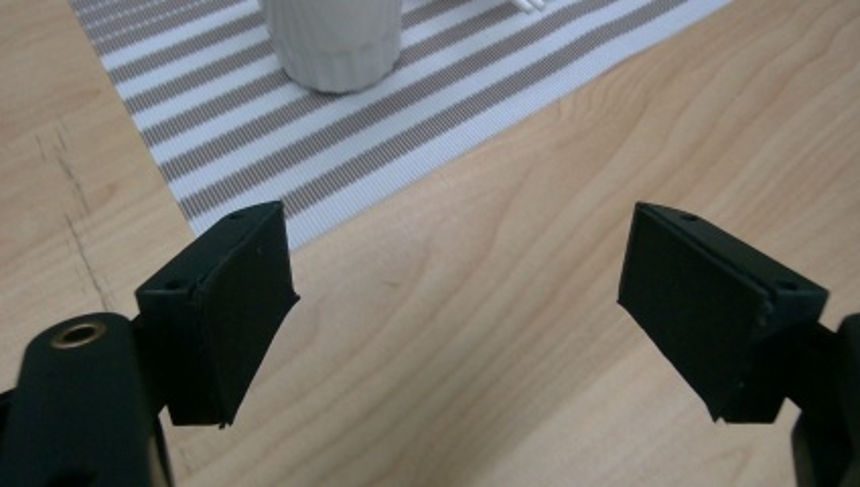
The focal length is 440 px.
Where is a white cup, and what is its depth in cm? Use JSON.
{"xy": [335, 35], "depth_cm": 19.1}
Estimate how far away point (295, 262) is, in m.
0.179
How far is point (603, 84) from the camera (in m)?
0.229
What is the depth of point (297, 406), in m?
0.156
